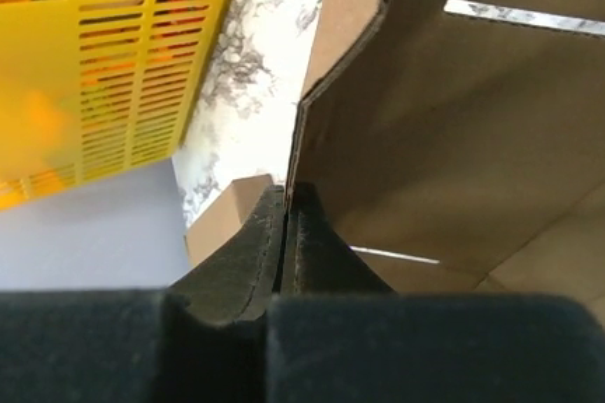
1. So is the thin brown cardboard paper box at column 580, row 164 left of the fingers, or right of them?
right
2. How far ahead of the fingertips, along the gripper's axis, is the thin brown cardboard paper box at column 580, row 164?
about 0.9 cm
